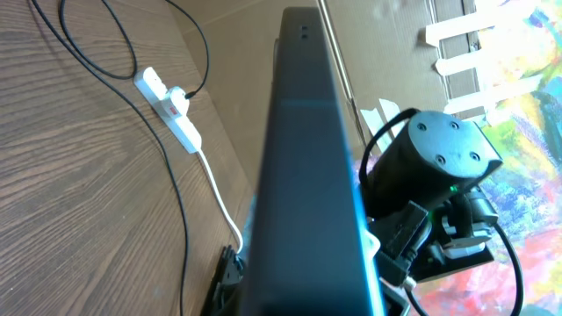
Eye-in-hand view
- How far does point (150,31) lie from the point of view of this shot?
- Approx. 69.3 cm
- How far is point (230,202) from me, looking through this camera?
- Approx. 81.0 cm
- Point (500,284) vs point (542,140): is the first one nearer the camera?
- No
- What's the difference between how far point (246,140) is and how far point (129,271) is from the camera?
- Approx. 63.4 cm
- From where this photo was taken, how far away is point (241,19)?
- Approx. 88.8 cm
